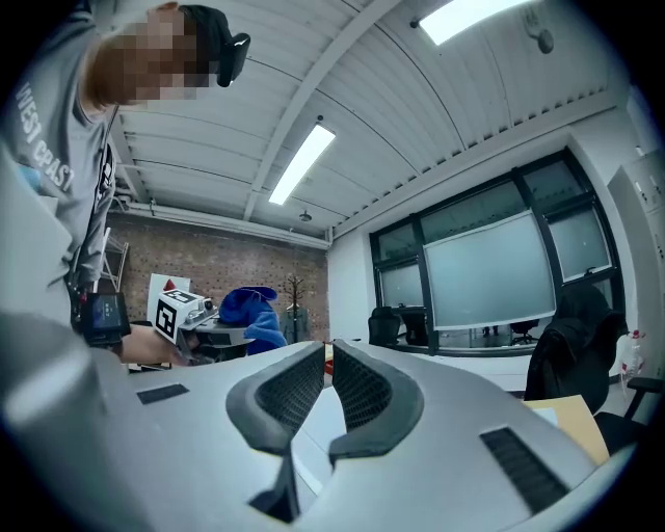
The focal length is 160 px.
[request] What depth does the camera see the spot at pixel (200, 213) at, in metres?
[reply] approx. 2.075 metres
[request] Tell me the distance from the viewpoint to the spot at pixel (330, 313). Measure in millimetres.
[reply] approx. 3476 millimetres
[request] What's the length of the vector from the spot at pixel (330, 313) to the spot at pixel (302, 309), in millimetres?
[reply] approx. 793 millimetres
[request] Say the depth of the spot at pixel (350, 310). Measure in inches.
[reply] approx. 117.5 inches
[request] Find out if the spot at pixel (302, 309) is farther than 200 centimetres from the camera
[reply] yes
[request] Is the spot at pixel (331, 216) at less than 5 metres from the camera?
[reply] yes
